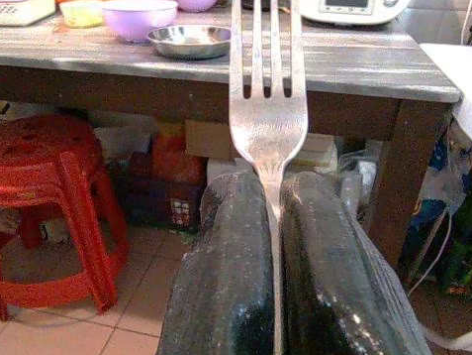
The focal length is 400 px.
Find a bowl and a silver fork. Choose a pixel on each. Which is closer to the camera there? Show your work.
Bowl: pixel (133, 17), depth ≈ 68.9 cm
Silver fork: pixel (269, 126), depth ≈ 11.9 cm
Comparison: 11.9 < 68.9
Answer: silver fork
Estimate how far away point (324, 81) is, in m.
0.556
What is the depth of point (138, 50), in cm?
68.6
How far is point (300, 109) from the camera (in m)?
0.121
